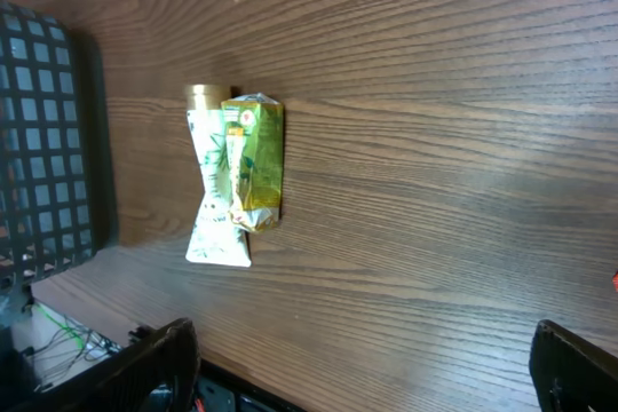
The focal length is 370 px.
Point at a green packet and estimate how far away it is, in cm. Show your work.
Pixel: (253, 112)
Edge pixels: (252, 96), (259, 231)
Size in the image = √((259 - 252)² + (231 - 96)²) = 135 px
Real size ≈ 13.7 cm
Distance = focal length × real size / size in the image = 370 × 13.7 / 135 = 37.5 cm
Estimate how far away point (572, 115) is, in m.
0.266
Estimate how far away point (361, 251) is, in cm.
37.4
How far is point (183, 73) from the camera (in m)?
0.454
